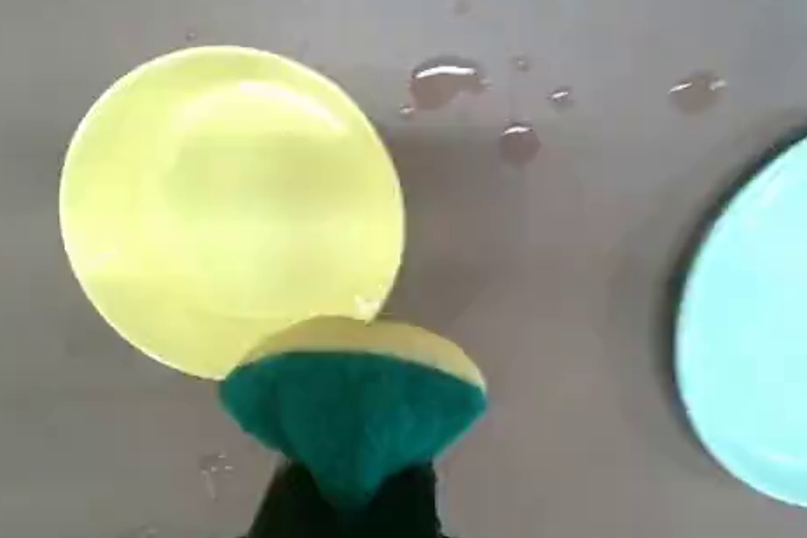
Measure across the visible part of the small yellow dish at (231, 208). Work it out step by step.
Actual size ≈ 11.9 cm
Edges: (70, 264), (381, 142)
Size in the image = √((381 - 70)² + (264 - 142)²) = 334 px
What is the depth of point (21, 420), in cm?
30.5
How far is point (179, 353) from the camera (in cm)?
25.4
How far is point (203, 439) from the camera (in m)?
0.310
